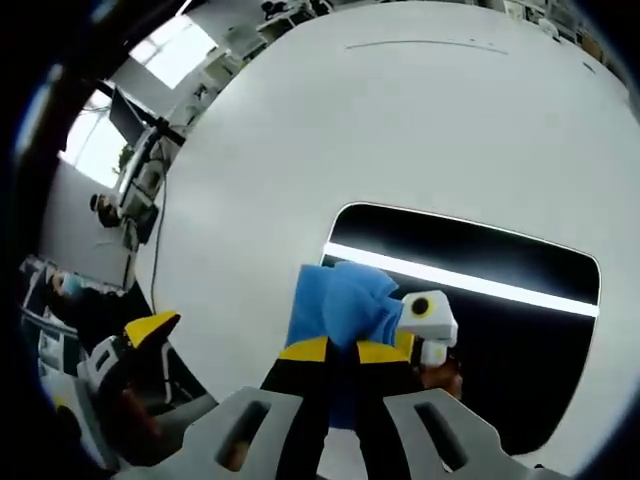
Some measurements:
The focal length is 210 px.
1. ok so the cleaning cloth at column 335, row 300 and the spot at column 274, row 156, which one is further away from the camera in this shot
The spot at column 274, row 156
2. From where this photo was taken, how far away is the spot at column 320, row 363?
8 cm
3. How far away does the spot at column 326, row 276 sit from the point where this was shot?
12 cm
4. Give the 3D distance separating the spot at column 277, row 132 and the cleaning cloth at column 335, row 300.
23 cm
